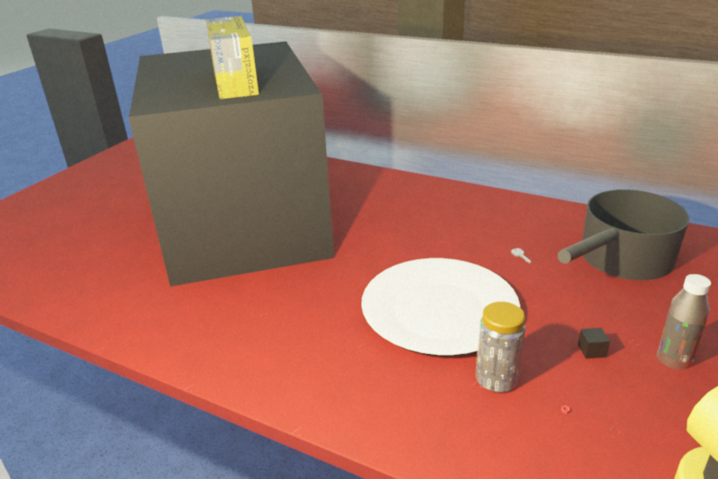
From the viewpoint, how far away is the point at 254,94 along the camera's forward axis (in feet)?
3.341

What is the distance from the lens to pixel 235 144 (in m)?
1.015

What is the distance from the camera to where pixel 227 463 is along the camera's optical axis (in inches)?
60.15

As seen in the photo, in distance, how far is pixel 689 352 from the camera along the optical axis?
34.39 inches

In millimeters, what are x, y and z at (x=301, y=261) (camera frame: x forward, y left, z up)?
(1164, 109, -42)

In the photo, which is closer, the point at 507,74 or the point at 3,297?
the point at 3,297

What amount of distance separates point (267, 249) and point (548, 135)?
0.704 m

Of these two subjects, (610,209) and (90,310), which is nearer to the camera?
(90,310)

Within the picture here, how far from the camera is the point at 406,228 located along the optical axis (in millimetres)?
1264

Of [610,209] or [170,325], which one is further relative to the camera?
[610,209]

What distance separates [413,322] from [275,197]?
1.072 feet

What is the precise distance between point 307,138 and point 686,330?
2.136 feet

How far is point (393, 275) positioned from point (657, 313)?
0.440 metres

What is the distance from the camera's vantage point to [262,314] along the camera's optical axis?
3.406 ft

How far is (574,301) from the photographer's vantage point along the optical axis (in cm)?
103.5

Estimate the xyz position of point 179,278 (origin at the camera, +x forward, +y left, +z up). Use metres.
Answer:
(1.114, 0.328, -0.070)

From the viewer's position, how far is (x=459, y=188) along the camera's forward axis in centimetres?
140.8
